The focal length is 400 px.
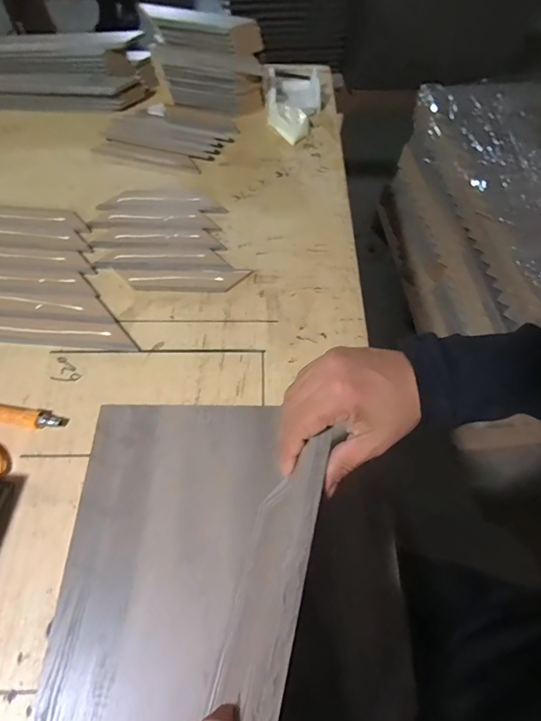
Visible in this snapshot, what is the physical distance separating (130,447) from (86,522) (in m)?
0.096

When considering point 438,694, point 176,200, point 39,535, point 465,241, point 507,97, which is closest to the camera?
point 438,694

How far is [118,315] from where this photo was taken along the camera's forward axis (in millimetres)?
606

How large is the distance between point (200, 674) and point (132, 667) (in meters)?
0.070

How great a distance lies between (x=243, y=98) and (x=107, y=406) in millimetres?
700

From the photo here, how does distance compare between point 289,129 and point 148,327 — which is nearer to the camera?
point 148,327

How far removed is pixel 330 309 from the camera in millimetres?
620

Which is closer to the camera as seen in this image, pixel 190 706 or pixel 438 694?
pixel 438 694

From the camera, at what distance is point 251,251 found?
67.7 cm

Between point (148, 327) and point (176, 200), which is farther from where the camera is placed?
point (176, 200)

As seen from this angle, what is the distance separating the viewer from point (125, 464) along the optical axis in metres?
0.498

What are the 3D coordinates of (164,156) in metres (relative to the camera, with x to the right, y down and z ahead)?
(-0.203, -0.388, 0.764)

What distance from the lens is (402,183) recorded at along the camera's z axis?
1504 mm

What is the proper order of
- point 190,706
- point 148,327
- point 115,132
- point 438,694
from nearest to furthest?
point 438,694 → point 190,706 → point 148,327 → point 115,132

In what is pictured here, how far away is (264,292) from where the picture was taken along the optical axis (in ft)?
2.091

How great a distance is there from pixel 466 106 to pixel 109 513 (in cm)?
147.9

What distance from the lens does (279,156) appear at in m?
0.781

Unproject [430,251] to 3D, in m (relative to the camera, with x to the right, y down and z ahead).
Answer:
(0.544, -0.369, 1.361)

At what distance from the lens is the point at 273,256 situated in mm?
672

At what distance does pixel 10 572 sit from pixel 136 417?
8.47 inches

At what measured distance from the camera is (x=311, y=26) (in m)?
1.776

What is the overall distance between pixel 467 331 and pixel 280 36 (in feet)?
5.384

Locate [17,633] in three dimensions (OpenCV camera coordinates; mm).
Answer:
(-266, 286, 421)
